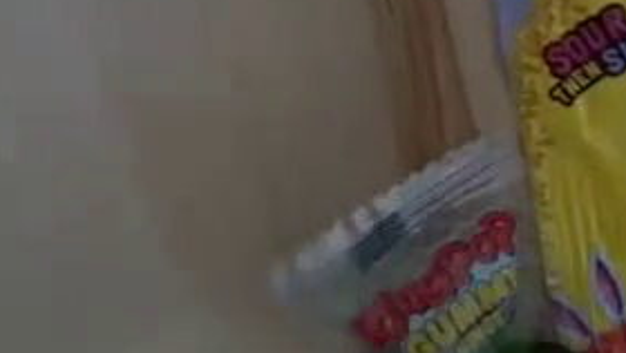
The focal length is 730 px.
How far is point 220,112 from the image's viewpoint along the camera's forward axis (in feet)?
0.339

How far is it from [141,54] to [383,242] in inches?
1.64

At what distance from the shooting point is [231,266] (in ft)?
0.356

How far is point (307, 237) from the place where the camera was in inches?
4.18

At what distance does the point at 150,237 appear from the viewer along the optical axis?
10.9cm

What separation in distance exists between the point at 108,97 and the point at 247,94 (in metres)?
0.019

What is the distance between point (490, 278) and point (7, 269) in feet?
0.236

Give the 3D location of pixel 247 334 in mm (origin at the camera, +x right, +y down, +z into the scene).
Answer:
(-10, 24, 111)

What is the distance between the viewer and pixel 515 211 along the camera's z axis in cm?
9.8

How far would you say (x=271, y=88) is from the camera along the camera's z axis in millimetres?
102

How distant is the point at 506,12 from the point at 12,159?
0.072 metres

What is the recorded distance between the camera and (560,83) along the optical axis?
0.311 feet

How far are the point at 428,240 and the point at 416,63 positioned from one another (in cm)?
2.4

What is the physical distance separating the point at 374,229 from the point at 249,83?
26 millimetres

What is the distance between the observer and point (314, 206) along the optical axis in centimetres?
10.5

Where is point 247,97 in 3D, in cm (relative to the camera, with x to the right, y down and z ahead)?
(-0.9, -1.1, 10.2)

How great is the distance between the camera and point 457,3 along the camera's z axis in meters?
0.096

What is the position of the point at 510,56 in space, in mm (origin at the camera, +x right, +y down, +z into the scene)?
(26, -16, 96)
